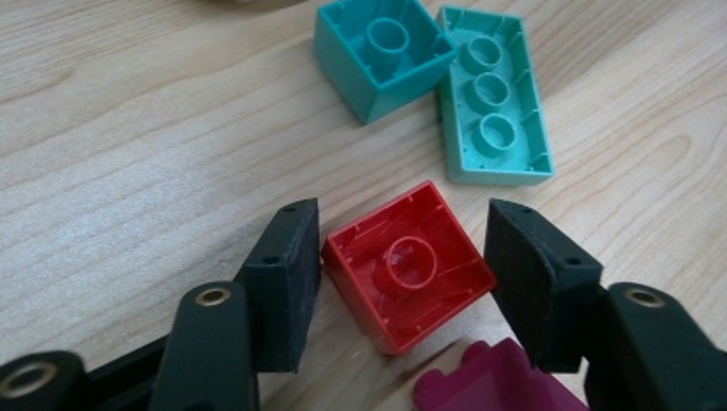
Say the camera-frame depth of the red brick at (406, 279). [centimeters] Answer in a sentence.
The distance from the camera to the red brick at (406, 279) is 9.2 centimeters.

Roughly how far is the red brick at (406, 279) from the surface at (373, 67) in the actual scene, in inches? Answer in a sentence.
The straight-line distance between the red brick at (406, 279) and the surface at (373, 67) is 2.6 inches.

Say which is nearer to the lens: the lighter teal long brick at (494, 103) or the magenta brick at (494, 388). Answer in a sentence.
Depth-wise, of the lighter teal long brick at (494, 103) and the magenta brick at (494, 388), the nearer is the magenta brick.

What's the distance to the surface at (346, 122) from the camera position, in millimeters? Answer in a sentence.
In this image, the depth of the surface at (346, 122) is roughly 127 millimeters.

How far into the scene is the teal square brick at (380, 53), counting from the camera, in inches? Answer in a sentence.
The depth of the teal square brick at (380, 53) is 4.4 inches.

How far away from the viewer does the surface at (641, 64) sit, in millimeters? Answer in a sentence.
The camera sees the surface at (641, 64) at a depth of 167 millimeters.

